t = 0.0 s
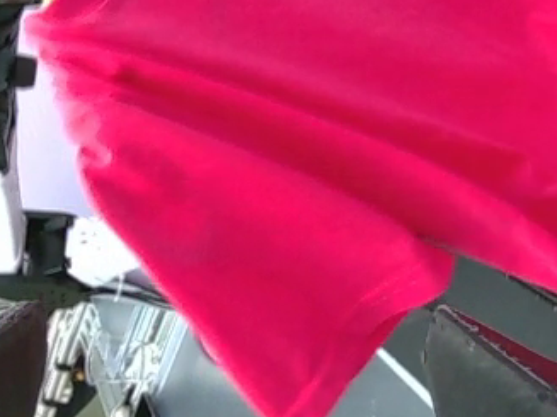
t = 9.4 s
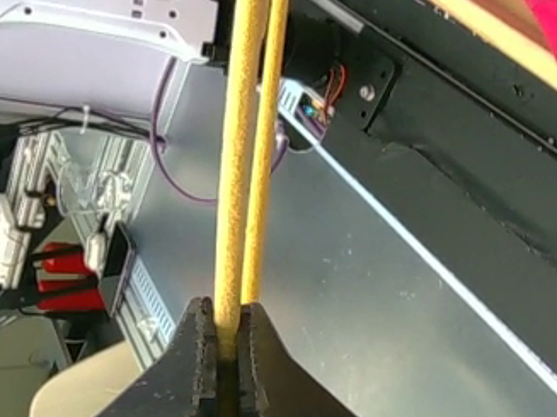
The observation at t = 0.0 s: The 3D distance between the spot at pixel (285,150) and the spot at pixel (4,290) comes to 0.459 meters.
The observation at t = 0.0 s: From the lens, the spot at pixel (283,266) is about 0.300 meters away.
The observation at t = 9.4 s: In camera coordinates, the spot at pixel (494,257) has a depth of 0.511 meters.
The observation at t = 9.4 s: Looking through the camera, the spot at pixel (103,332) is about 2.926 meters away.
